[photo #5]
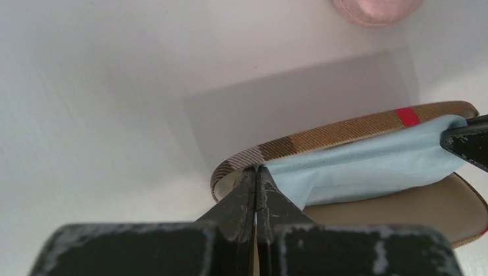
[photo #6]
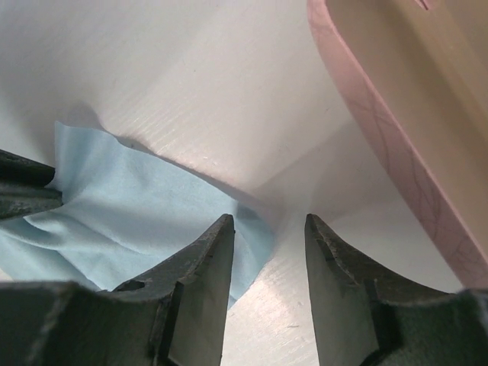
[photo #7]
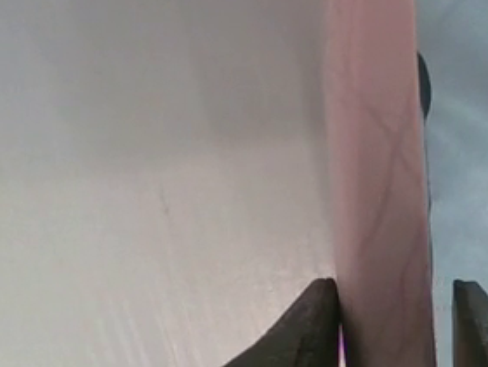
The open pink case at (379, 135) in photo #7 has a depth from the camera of 11.1 cm.
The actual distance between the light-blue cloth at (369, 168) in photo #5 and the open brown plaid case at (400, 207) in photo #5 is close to 3.5 cm.
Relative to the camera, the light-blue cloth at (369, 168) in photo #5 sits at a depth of 16.3 cm.
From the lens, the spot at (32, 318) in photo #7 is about 21.5 cm away.
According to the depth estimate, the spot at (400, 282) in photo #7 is 11.6 cm from the camera.
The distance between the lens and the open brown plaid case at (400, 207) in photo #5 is 16.9 cm.
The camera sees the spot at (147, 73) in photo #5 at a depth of 17.9 cm.
